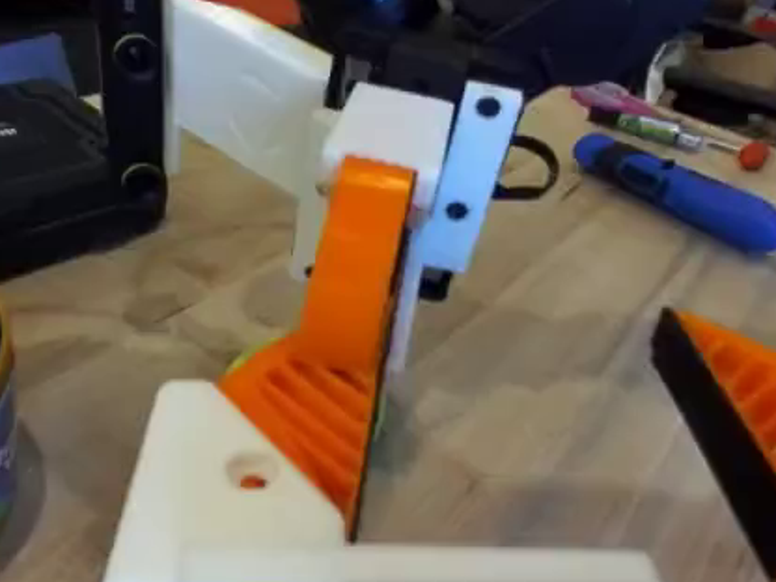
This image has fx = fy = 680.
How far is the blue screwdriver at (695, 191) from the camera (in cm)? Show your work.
Actual size ≈ 4.4 cm
Opposite edges: (681, 221), (704, 175)
Size in the image = √((704 - 681)² + (221 - 175)²) = 51 px
Distance from the camera = focal length × actual size / size in the image = 680 × 4.4 / 51 = 58.7 cm
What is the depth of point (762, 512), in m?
0.128
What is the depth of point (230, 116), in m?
0.286
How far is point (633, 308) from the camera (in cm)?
51.0
